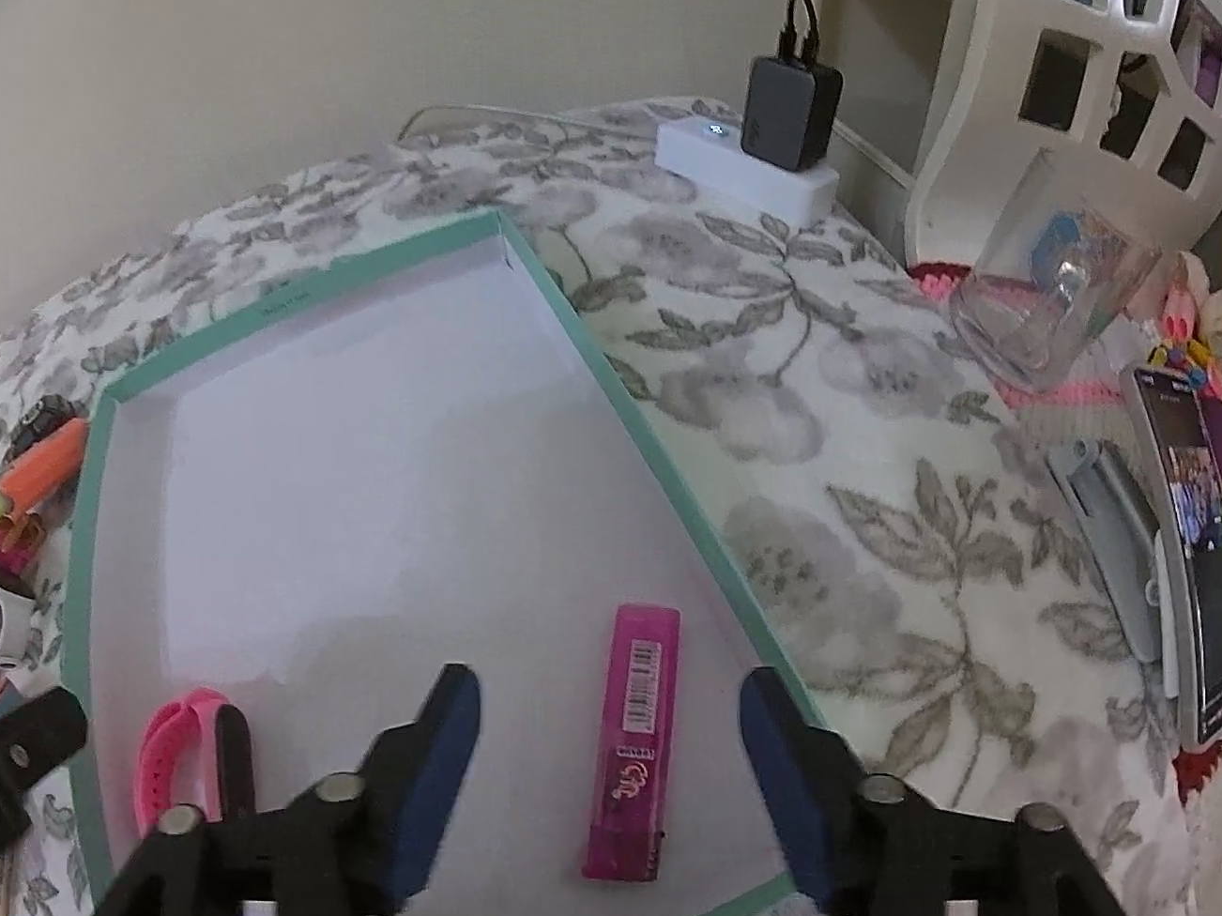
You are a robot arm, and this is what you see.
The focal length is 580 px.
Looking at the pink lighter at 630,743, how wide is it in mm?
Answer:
19
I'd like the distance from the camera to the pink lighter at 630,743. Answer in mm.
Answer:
146
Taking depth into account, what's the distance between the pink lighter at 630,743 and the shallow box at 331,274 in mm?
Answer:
242
